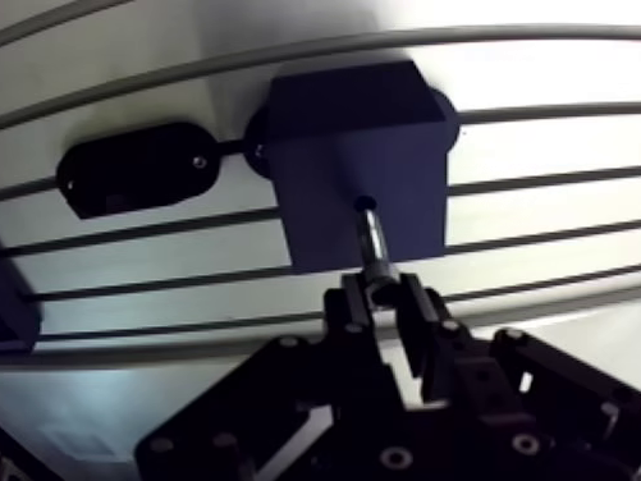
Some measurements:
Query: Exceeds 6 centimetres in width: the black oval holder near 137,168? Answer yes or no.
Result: no
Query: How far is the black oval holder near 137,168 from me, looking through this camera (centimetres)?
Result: It's 26.4 centimetres away.
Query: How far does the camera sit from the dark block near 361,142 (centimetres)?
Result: Somewhere near 19.1 centimetres.
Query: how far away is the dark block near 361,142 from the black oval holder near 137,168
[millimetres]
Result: 136 millimetres
